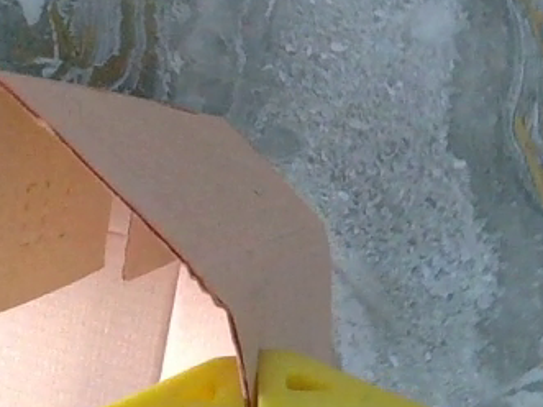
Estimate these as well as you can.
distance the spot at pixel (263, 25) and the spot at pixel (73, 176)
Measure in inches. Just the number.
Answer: 3.5
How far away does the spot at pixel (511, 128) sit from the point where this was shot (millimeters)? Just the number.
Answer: 175
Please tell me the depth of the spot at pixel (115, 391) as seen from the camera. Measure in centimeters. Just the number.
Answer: 18.5
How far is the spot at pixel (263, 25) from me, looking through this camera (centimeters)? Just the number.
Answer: 18.5
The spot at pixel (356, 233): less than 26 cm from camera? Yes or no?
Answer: Yes.
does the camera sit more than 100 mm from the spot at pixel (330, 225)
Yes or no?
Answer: Yes.
